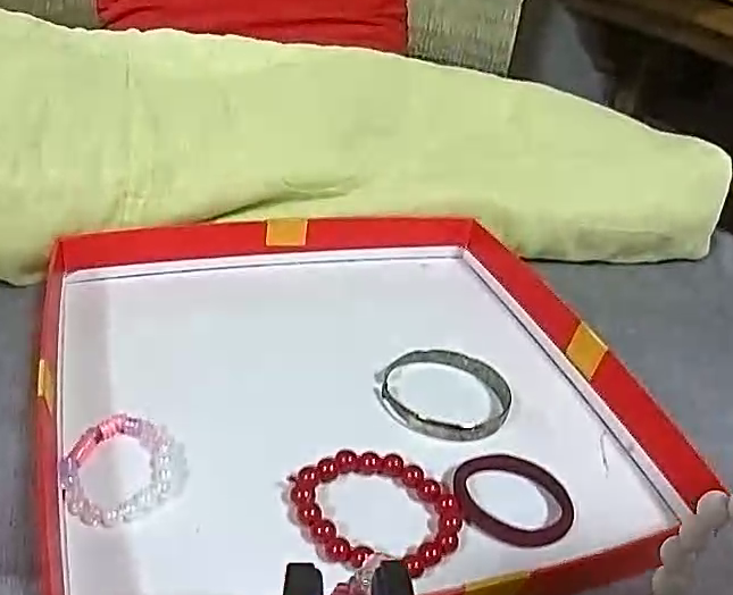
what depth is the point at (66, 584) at 8.0 inches
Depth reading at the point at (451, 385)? 13.3 inches
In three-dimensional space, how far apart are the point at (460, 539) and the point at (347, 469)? 2.1 inches
